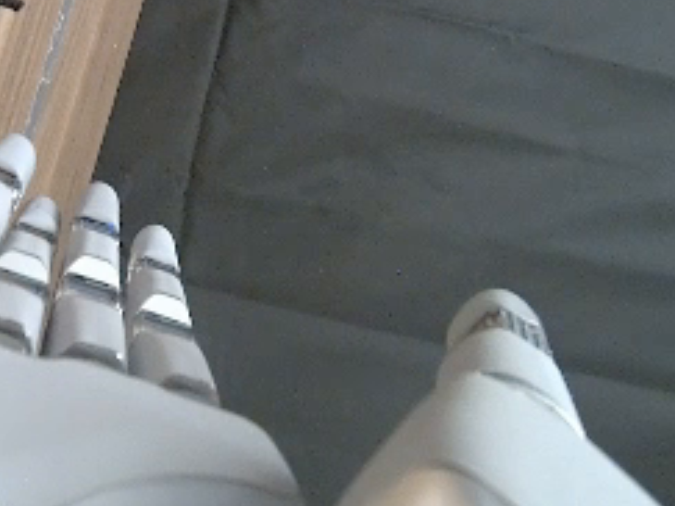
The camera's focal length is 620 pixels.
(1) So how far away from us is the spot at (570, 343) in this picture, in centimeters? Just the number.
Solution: 68.2
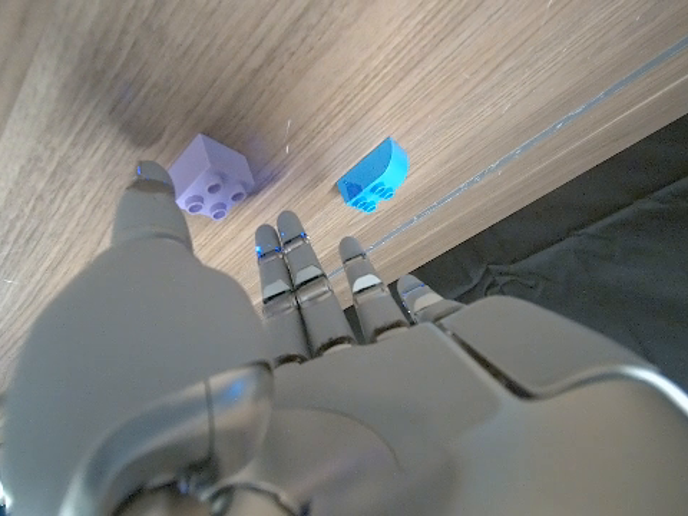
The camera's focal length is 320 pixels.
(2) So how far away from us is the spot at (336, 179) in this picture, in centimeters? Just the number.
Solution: 24.3
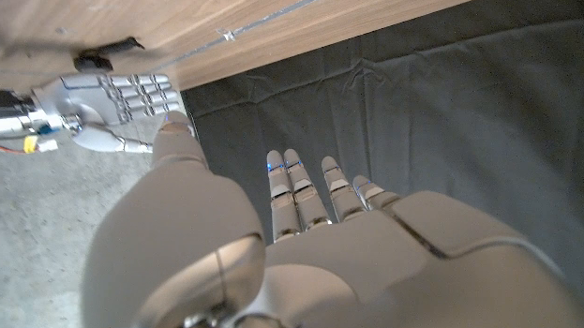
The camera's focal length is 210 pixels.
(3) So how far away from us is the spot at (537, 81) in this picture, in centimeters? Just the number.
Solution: 42.5
